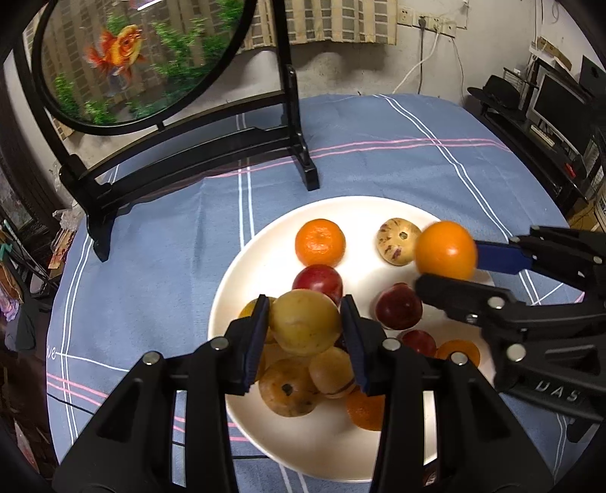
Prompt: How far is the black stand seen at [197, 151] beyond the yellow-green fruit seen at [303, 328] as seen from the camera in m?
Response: Just about 0.184m.

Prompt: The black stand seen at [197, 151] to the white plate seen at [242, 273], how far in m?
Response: It's about 0.195m.

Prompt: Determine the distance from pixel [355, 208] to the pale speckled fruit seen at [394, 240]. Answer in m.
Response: Roughly 0.055m in a straight line.

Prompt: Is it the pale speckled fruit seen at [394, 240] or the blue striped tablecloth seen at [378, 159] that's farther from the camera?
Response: The blue striped tablecloth, I'd say.

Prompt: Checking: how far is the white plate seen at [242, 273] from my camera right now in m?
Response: That's 0.200m.

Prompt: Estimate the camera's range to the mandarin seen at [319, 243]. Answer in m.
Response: Approximately 0.195m.

